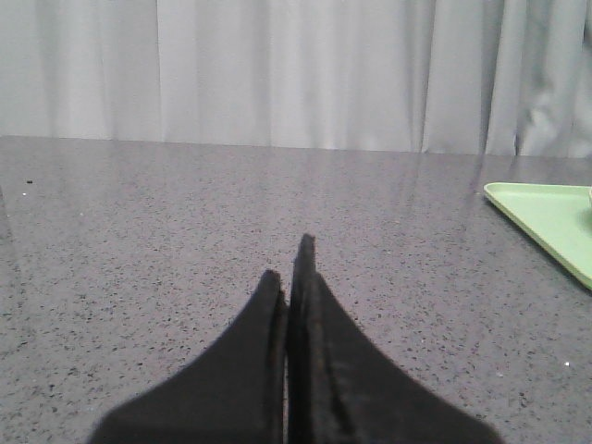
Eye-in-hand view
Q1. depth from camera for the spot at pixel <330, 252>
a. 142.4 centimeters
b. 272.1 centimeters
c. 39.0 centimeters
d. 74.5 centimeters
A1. c. 39.0 centimeters

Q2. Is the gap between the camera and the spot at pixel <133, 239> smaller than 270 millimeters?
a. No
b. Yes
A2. a. No

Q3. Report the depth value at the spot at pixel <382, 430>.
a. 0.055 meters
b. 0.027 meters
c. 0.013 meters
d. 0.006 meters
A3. a. 0.055 meters

